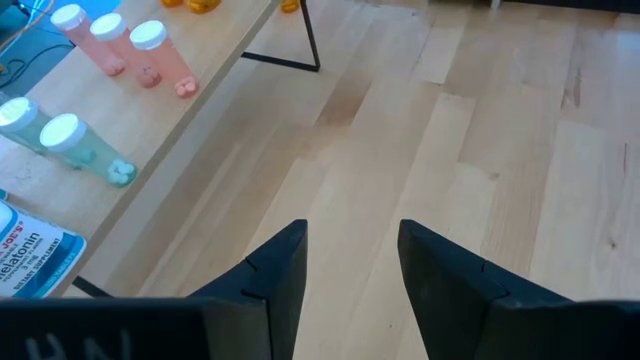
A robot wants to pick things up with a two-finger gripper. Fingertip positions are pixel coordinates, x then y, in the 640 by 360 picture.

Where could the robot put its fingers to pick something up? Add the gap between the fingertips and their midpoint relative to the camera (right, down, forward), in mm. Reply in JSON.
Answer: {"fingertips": [[66, 180], [118, 129]], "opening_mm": 50, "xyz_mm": [-168, -21, 234]}

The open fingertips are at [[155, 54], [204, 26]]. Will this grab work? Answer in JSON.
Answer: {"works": false, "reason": "finger_hits_object"}

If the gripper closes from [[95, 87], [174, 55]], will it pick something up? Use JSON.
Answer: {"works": false, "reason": "finger_hits_object"}

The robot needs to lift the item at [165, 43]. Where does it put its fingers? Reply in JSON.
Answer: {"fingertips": [[142, 78], [193, 47]]}

